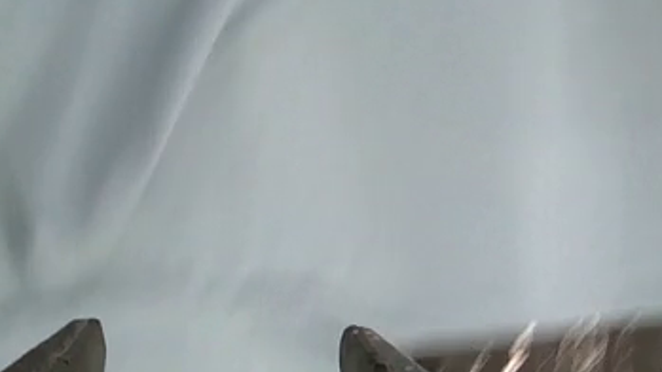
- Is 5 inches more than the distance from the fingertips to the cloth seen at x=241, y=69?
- no
